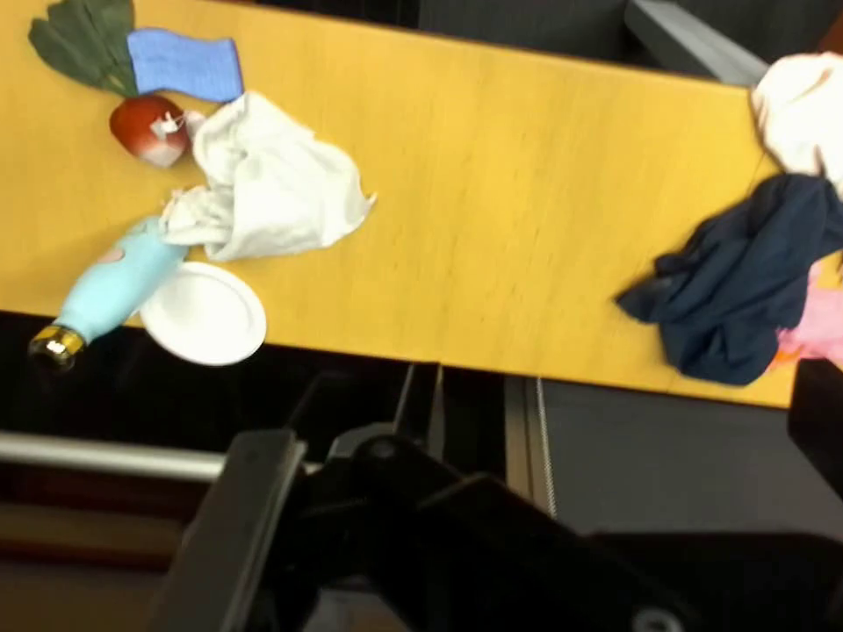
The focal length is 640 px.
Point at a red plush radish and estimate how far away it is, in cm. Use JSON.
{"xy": [147, 117], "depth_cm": 69.9}
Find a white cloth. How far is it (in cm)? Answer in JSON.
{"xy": [280, 204], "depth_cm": 74.4}
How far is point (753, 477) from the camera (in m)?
1.010
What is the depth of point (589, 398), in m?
1.068
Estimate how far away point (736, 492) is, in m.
0.982
